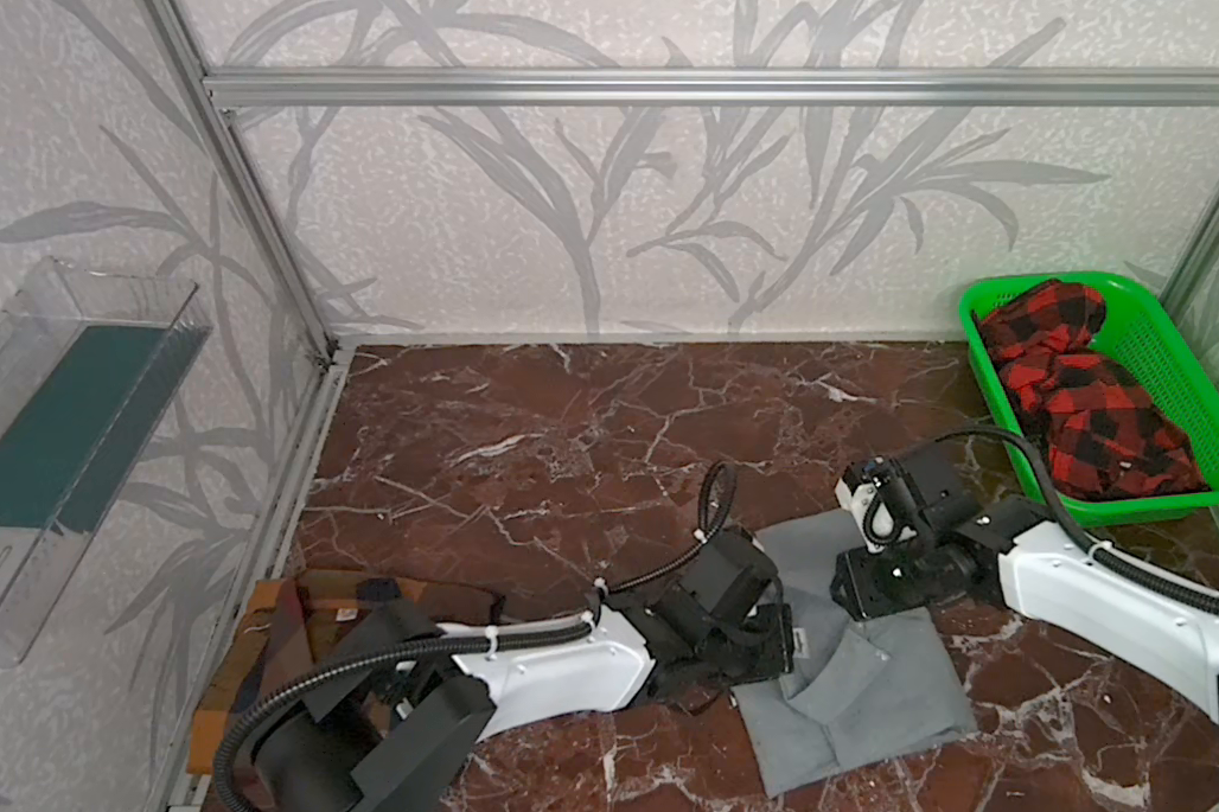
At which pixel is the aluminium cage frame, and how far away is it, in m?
(229, 90), 0.962 m
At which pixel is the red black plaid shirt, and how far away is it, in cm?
(1096, 432), 106.2 cm
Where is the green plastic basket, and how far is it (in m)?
(1141, 336), 1.177 m
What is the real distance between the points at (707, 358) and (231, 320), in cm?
61.0
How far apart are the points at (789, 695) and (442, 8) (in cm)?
79.6
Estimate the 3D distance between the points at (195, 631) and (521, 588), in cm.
37.1
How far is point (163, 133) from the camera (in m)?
0.93
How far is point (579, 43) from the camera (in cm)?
95.6
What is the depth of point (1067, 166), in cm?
108.8
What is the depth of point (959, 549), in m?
0.66
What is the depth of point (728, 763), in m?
0.87
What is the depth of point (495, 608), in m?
0.97
